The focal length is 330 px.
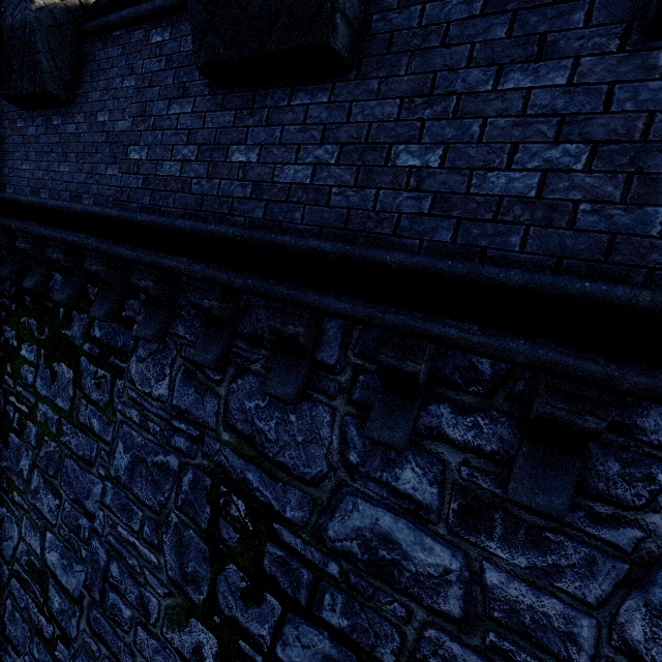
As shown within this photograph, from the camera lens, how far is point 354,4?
7.27ft

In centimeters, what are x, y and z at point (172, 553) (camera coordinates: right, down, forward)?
(-179, 252, 374)

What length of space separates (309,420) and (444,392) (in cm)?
121

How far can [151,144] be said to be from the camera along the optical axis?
3.40 m

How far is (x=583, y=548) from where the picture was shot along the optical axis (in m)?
2.06

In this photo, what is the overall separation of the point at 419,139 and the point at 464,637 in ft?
11.3

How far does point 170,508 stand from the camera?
3.78 metres

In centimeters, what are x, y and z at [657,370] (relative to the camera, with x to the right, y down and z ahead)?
(161, 20, 164)

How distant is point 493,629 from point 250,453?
7.60 ft

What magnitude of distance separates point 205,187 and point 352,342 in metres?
1.94

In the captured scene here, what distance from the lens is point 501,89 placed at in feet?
6.30

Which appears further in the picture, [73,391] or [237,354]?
[73,391]

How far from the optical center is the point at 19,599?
5.31 meters

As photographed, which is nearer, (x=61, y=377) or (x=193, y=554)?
(x=193, y=554)

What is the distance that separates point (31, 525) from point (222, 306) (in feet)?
17.5

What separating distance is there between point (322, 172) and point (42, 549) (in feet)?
22.2

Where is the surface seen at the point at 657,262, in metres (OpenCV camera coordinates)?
(1.56, -0.33, 1.58)

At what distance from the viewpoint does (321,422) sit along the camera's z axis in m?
2.94

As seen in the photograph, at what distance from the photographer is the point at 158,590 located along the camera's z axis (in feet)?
12.5

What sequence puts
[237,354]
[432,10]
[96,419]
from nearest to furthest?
[432,10], [237,354], [96,419]

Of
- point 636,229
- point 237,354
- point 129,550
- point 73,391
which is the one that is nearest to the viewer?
point 636,229

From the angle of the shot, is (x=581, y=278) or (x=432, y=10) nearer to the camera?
(x=581, y=278)

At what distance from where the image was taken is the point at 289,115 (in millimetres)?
2613
